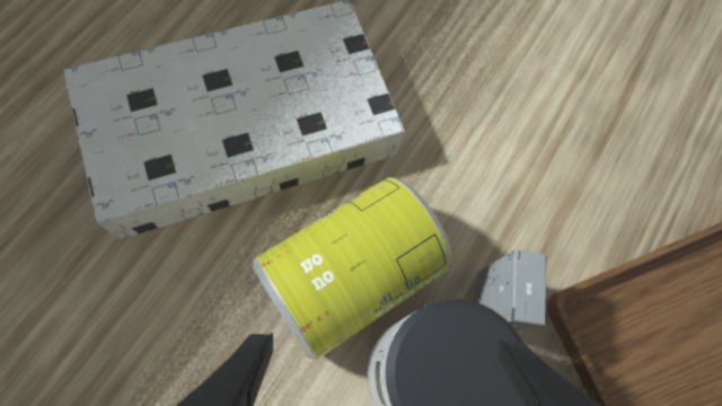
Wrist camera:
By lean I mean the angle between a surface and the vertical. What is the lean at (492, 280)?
0°
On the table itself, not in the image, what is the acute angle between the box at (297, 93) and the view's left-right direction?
20°
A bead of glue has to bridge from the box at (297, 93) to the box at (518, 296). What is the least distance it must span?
11 centimetres
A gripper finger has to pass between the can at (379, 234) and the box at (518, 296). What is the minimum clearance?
3 centimetres
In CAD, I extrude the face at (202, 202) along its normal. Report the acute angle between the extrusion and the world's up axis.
90°
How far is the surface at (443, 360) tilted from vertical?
90°
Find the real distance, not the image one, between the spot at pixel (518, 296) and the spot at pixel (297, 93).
20 centimetres
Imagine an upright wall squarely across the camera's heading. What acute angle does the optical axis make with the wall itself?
19°
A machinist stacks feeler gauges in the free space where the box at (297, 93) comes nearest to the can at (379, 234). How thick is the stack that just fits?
3 centimetres
